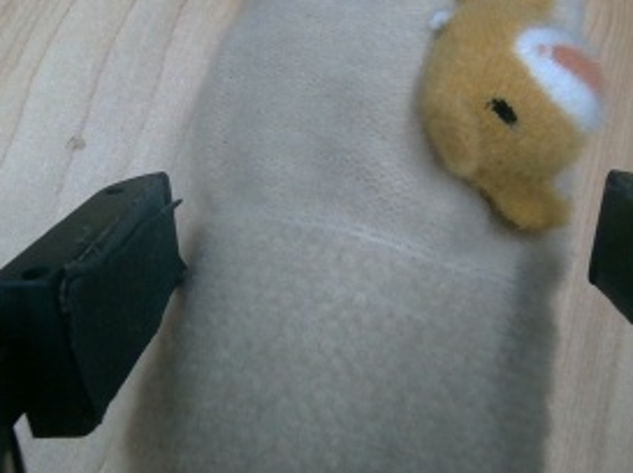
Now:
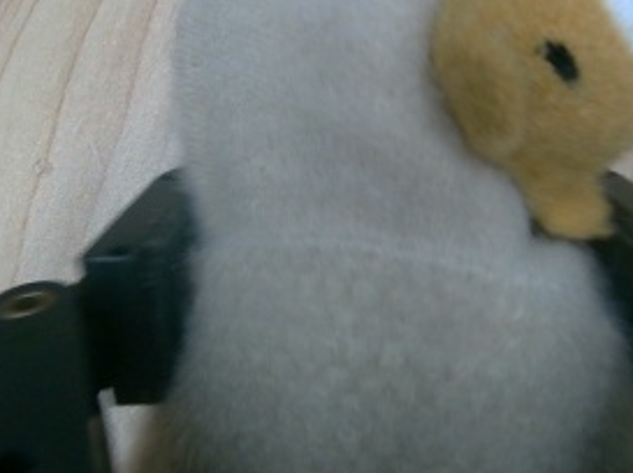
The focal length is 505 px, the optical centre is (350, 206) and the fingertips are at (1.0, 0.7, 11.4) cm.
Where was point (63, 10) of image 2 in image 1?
[98, 11]
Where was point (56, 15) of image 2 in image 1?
[92, 14]
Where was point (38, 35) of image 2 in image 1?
[74, 31]
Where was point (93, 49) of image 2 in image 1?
[125, 46]
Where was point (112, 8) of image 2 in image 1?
[142, 13]
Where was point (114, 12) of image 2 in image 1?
[144, 17]
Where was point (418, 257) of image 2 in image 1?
[383, 243]
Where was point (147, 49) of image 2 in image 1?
[172, 51]
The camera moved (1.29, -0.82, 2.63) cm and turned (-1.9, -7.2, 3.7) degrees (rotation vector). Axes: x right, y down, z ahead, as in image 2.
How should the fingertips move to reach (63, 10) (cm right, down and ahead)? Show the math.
Match in image 1: (98, 11)
Lens distortion: small
With the camera's turn undone = (98, 11) rotated by (1.9, 7.2, -3.7) degrees = (159, 17)
Parallax in x = 159 − 63 = 96 px
Pixels from centre = 159 − 350 = -191 px
Depth = (focal length × move right − pixels from centre × move ahead) / parallax = (505 × 1.29 − (-191) × 2.63) / 96 = (651.45 − (-502.33)) / 96 = 1153.78 / 96 = 12.0 cm
Right of the camera = (x − centre x) × depth / focal length = (63 − 350) × 12.0 / 505 = -6.8 cm
Down from the camera = (y − centre y) × depth / focal length = (10 − 206) × 12.0 / 505 = -4.7 cm
From the fingertips = (right, down, depth) − fingertips = (-6.8, -4.7, 12.0) − (1.0, 0.7, 11.4) = (-7.8, -5.4, 0.6) cm
Is that point where the fingertips would close? no
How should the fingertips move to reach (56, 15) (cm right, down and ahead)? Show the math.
Match in image 1: (92, 14)
Lens distortion: small
With the camera's turn undone = (92, 14) rotated by (1.9, 7.2, -3.7) degrees = (153, 20)
Parallax in x = 153 − 56 = 97 px
Pixels from centre = 153 − 350 = -197 px
Depth = (focal length × move right − pixels from centre × move ahead) / parallax = (505 × 1.29 − (-197) × 2.63) / 97 = (651.45 − (-518.11)) / 97 = 1169.56 / 97 = 12.1 cm
Right of the camera = (x − centre x) × depth / focal length = (56 − 350) × 12.1 / 505 = -7.0 cm
Down from the camera = (y − centre y) × depth / focal length = (15 − 206) × 12.1 / 505 = -4.6 cm
From the fingertips = (right, down, depth) − fingertips = (-7.0, -4.6, 12.1) − (1.0, 0.7, 11.4) = (-8.0, -5.3, 0.7) cm
Is that point where the fingertips would close? no
